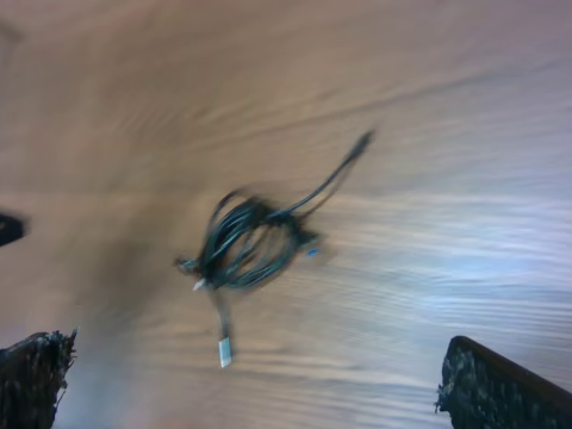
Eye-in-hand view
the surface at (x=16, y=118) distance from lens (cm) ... 79
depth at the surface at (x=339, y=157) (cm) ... 42
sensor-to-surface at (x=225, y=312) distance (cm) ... 44
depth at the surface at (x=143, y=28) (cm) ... 64
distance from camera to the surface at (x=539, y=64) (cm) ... 35
